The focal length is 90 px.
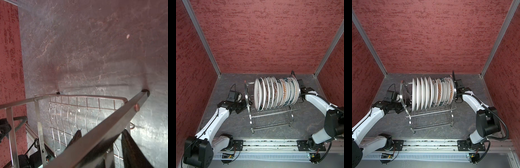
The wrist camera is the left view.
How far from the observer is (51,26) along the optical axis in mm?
374

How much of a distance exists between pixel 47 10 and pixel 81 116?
1.264ft

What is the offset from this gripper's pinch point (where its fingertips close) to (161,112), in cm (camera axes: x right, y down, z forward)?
(12.1, -0.1, 5.4)

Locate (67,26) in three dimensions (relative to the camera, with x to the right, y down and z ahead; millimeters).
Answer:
(-50, -171, 309)

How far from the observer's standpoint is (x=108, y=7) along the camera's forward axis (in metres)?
0.200

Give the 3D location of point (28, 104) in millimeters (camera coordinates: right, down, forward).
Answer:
(-341, 117, 666)

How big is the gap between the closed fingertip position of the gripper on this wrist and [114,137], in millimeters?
22

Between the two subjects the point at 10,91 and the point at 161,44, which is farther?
the point at 10,91

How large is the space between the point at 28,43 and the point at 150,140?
643 mm

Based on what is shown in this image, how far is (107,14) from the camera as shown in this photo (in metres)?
0.204

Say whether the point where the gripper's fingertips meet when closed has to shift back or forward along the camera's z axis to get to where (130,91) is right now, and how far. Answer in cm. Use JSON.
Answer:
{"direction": "forward", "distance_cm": 9.0}

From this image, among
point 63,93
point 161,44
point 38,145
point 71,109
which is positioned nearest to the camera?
point 161,44

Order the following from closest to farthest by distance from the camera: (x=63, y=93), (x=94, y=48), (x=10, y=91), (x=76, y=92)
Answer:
(x=94, y=48), (x=76, y=92), (x=63, y=93), (x=10, y=91)

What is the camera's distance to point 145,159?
56 millimetres

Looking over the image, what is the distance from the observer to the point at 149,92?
15.7cm

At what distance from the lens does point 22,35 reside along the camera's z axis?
597 millimetres

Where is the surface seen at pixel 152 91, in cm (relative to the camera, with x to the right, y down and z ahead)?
(12.7, 1.3, 15.4)

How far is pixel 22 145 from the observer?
0.770 metres

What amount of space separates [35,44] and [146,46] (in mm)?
489

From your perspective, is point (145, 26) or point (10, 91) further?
point (10, 91)

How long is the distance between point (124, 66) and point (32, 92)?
55.1cm

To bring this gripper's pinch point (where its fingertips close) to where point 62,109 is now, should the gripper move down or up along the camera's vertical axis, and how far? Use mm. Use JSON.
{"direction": "down", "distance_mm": 43}

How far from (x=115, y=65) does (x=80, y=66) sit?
116 mm

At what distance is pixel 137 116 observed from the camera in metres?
0.179

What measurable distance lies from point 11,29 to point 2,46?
0.370 feet

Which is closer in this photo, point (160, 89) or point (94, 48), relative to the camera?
point (160, 89)

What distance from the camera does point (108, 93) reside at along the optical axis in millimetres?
226
